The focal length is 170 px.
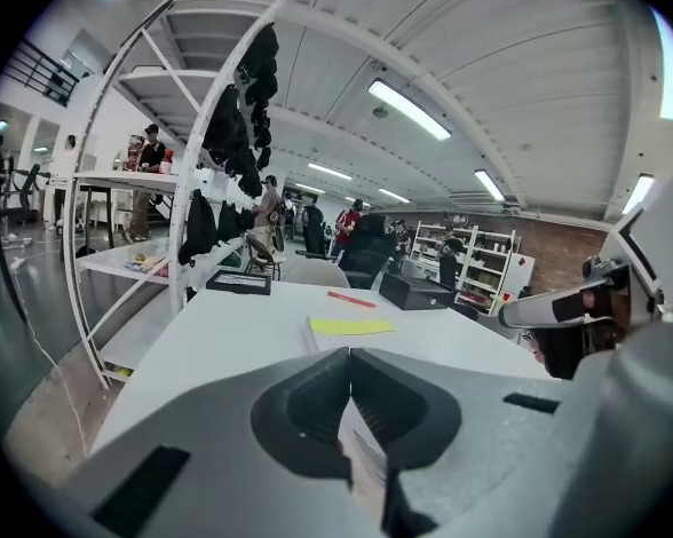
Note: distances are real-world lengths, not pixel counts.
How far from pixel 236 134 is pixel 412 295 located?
34.18 inches

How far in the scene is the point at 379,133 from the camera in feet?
8.296

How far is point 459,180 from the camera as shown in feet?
10.404

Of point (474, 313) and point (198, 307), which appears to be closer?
point (198, 307)

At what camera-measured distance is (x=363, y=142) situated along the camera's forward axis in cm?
290.2

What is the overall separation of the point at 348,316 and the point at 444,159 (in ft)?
12.479

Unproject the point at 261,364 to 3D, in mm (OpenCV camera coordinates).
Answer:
(-98, 124, 201)

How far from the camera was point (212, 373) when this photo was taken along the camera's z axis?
16.2cm

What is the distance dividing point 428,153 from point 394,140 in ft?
2.405

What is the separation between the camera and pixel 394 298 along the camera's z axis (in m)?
0.528

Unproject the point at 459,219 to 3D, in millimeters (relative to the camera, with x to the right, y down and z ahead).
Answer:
(3440, -1390, 4078)

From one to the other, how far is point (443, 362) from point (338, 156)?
4.559 m

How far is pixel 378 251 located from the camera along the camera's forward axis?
1204 mm

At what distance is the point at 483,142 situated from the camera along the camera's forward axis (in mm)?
1630

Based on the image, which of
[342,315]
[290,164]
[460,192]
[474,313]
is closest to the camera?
[342,315]

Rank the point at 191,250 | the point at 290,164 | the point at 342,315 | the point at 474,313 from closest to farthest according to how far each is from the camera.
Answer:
the point at 342,315, the point at 191,250, the point at 474,313, the point at 290,164

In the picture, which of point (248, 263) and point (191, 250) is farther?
point (248, 263)

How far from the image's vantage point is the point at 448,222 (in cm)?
428.2

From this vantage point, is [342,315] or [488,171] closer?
[342,315]

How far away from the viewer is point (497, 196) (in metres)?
2.438

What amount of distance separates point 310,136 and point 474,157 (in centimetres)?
319.1

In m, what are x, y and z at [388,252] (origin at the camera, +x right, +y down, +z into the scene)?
(0.360, -0.115, 1.159)

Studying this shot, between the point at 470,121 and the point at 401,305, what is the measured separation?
271.3 cm
